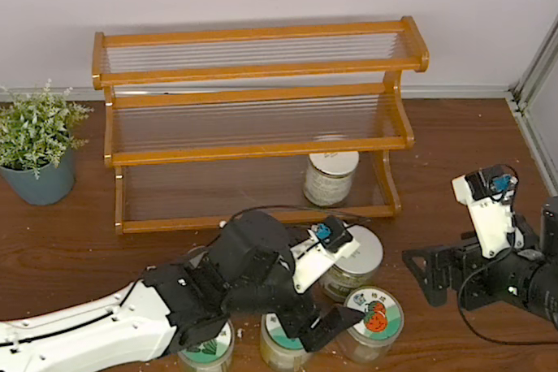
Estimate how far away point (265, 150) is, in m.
0.937
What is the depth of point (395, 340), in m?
0.829
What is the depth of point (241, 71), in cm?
85.6
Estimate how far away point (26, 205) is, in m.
1.063
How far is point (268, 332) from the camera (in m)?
0.819
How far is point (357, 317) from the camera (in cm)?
71.9
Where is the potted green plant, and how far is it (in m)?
(32, 140), 0.965 m
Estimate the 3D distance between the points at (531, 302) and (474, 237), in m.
0.083
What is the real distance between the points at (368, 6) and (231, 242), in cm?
67.7
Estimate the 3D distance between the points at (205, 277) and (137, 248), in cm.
39.5
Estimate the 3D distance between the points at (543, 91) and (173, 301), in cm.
100.7
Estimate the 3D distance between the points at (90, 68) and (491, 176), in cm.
53.9
